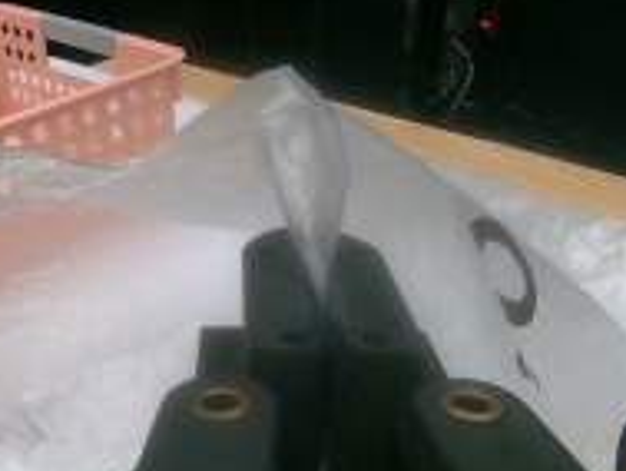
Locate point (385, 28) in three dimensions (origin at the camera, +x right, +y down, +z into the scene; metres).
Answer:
(0.163, -0.477, 1.708)

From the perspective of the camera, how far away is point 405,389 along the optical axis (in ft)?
0.260

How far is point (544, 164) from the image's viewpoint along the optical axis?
51.4cm

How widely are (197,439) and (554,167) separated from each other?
1.582 feet

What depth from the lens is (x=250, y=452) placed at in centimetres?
6.3

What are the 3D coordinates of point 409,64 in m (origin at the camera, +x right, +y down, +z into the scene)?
(0.237, -0.431, 1.877)

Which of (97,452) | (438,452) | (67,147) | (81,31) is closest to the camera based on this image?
(438,452)

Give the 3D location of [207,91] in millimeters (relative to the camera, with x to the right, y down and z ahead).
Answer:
(-92, -123, 616)

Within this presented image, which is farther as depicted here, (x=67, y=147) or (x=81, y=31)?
(x=81, y=31)

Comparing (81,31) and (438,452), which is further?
(81,31)

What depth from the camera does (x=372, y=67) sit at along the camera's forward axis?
5.628 feet

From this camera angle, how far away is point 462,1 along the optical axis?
1891 mm

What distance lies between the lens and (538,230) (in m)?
0.383

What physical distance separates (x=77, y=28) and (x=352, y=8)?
1197 mm

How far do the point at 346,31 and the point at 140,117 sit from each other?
126.3 cm

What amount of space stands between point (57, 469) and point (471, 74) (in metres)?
1.880

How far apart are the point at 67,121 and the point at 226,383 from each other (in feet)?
1.012

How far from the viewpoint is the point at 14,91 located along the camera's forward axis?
51.6 cm

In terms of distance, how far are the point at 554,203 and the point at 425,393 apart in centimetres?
38.0

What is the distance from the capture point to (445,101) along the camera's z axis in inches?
78.78

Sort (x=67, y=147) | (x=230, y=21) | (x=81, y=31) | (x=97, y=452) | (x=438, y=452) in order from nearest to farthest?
(x=438, y=452) < (x=97, y=452) < (x=67, y=147) < (x=81, y=31) < (x=230, y=21)

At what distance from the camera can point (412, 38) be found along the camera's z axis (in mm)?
1849
